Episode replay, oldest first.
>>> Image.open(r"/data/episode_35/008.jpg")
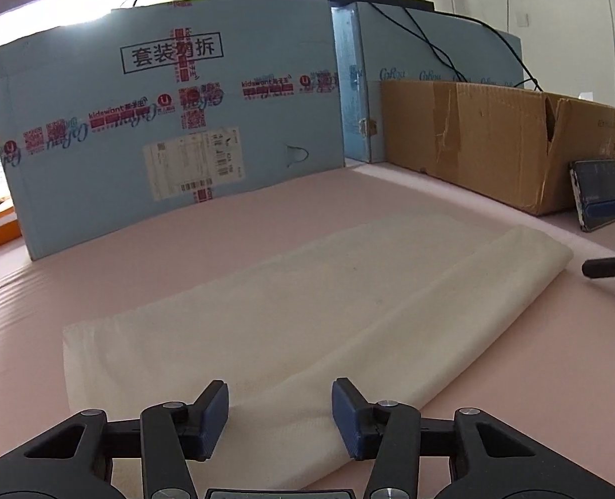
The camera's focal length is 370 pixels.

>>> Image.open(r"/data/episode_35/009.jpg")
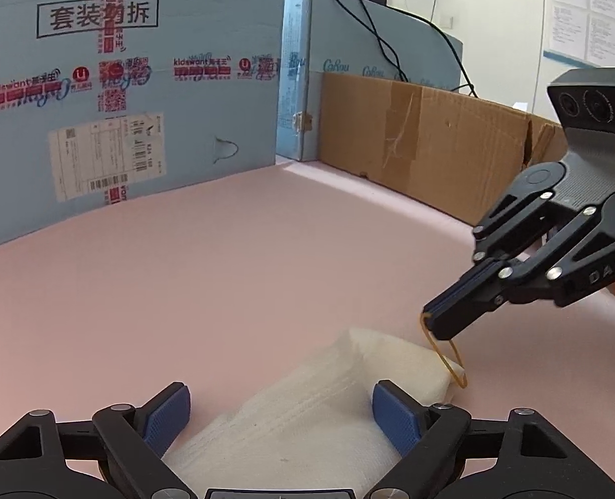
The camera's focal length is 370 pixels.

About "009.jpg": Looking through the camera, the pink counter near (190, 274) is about 25 cm away.
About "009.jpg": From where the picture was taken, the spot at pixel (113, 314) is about 20 cm away.
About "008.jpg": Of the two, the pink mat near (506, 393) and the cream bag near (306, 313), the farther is the cream bag.
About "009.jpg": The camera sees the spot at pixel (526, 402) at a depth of 17 cm.
